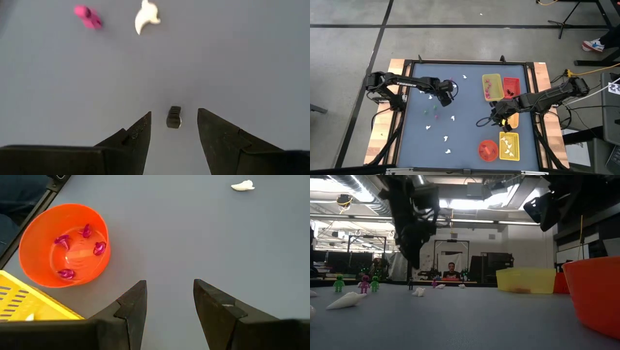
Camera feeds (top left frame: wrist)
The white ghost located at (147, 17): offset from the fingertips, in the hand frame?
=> 20 mm to the left / 69 mm up / 80 mm forward
